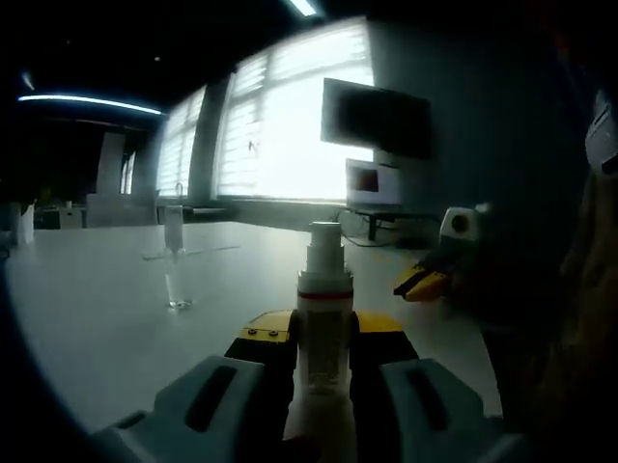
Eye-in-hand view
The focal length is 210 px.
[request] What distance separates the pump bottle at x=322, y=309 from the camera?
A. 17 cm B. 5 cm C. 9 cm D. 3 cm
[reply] C
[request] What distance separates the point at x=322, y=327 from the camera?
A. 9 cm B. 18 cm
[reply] A
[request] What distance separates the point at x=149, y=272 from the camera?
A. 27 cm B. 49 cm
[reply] A
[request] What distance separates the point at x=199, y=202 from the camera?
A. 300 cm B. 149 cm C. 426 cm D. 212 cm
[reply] D
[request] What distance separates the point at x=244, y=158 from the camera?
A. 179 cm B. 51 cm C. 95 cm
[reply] A
